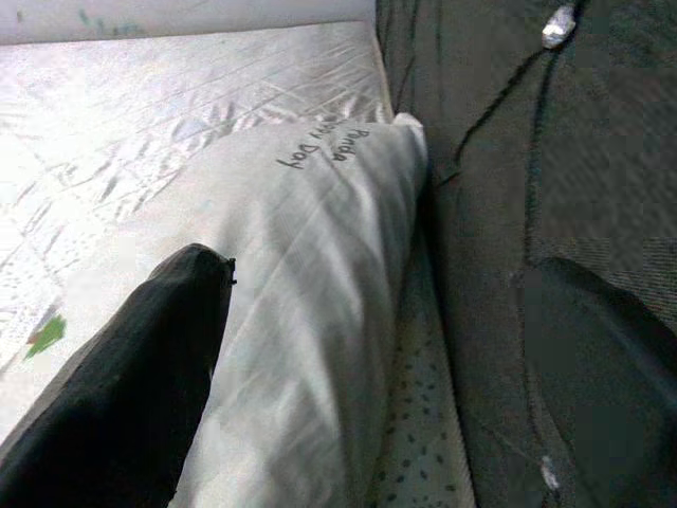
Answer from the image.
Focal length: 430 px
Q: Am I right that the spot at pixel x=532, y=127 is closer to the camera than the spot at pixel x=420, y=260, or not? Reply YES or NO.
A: YES
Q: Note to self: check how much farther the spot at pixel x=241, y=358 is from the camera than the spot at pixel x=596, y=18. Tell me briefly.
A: About 11.8 cm further away.
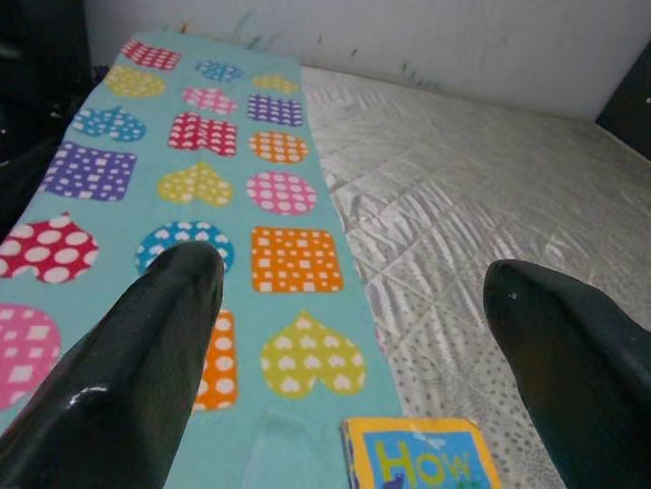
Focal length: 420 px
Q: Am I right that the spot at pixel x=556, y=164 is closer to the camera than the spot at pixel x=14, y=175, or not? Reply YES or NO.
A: NO
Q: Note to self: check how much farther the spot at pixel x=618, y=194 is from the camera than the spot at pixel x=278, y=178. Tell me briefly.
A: About 36.5 cm further away.
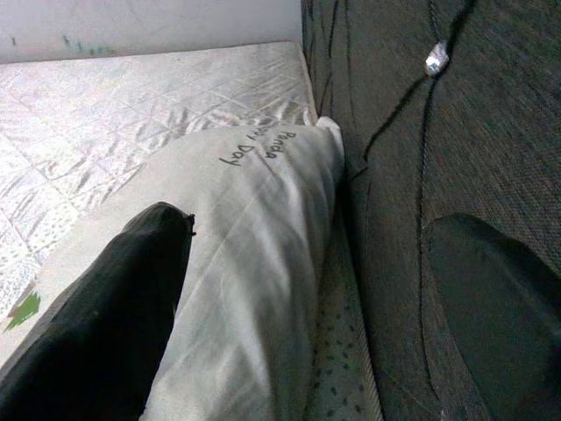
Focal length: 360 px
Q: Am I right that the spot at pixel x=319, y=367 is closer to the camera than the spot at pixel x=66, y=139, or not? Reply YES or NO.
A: YES
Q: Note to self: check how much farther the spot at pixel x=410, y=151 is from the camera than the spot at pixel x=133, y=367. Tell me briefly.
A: About 16.1 cm further away.
